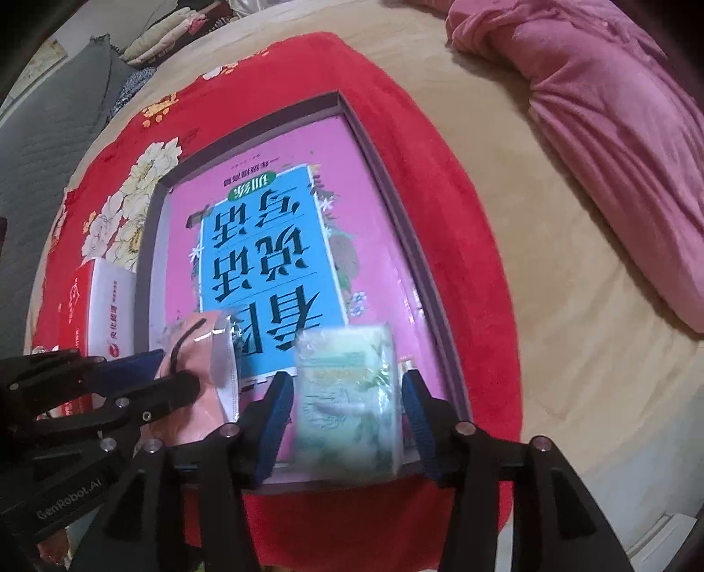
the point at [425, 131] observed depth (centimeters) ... 19.3
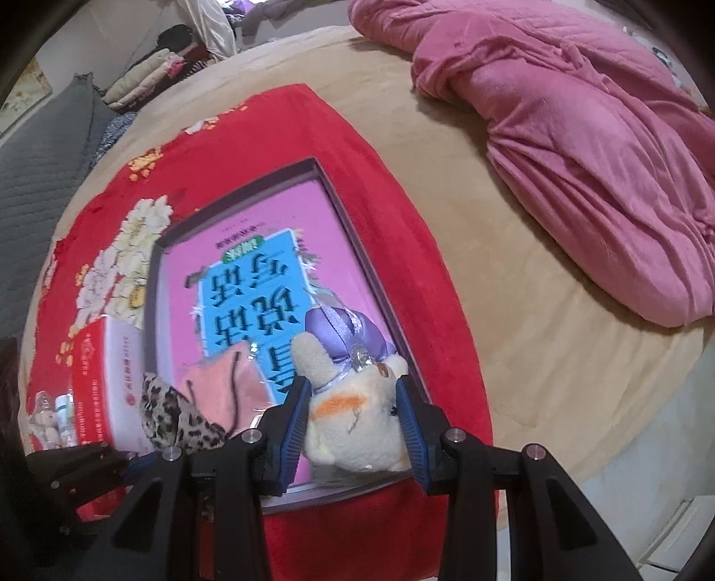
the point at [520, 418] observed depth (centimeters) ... 17.2
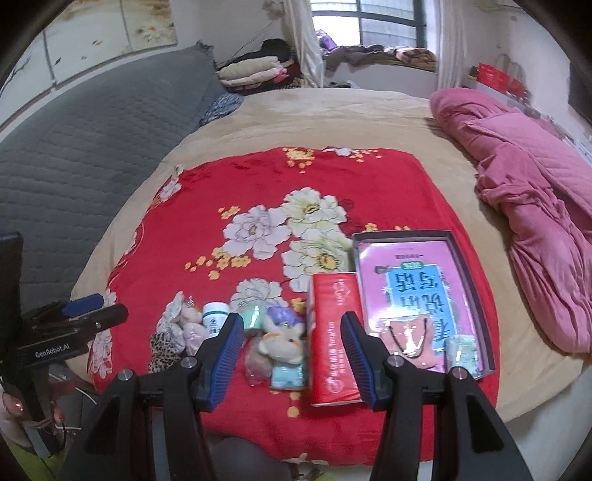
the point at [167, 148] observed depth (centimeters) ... 93.2
